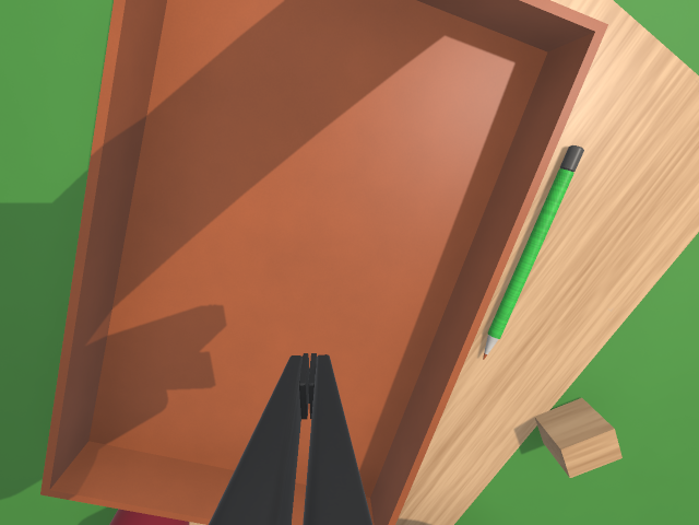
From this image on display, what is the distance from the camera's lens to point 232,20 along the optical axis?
0.675 ft

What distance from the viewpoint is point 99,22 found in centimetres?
20.6

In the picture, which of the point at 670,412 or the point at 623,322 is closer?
the point at 623,322

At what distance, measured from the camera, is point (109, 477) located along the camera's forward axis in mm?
246

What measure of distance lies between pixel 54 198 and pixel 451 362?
24.4 cm

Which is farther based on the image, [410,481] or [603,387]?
[603,387]

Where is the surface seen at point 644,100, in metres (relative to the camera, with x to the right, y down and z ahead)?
(0.172, -0.094, 0.233)

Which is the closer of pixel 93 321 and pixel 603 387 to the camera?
pixel 93 321

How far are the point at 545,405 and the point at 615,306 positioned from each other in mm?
83

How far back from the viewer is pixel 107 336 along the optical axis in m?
0.247

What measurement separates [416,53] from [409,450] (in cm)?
23.3

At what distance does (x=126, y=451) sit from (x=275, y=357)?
12.1cm

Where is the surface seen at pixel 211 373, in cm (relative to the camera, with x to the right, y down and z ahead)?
(-8.9, 7.1, 25.8)

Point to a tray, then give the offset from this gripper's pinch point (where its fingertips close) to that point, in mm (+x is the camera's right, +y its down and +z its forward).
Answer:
(296,229), offset (-18, -56, 100)

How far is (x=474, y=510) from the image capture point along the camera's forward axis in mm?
309

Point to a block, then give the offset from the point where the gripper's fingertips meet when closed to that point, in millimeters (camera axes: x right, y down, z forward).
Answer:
(578, 438), offset (161, 76, 121)

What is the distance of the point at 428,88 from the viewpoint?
22.1cm

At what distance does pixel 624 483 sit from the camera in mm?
312

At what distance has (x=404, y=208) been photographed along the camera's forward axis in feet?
0.781

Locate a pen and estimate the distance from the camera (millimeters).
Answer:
(533, 245), 244 millimeters
